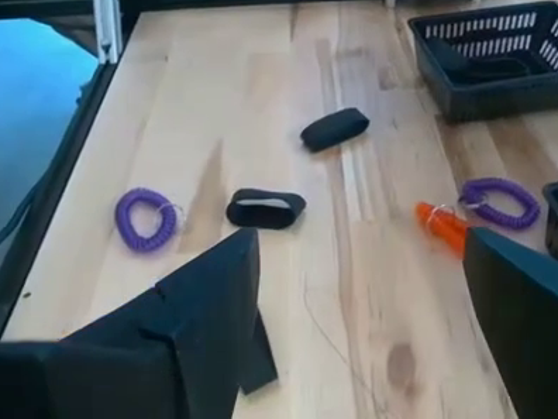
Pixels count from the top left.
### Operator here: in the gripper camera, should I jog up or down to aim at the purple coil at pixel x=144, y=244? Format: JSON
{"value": "down"}

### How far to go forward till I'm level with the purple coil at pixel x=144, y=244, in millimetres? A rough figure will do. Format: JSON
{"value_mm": 187}

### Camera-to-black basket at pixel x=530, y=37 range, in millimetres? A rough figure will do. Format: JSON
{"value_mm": 465}

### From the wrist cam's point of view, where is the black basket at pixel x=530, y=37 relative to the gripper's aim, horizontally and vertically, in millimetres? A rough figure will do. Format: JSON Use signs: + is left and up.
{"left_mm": -195, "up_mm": 13}

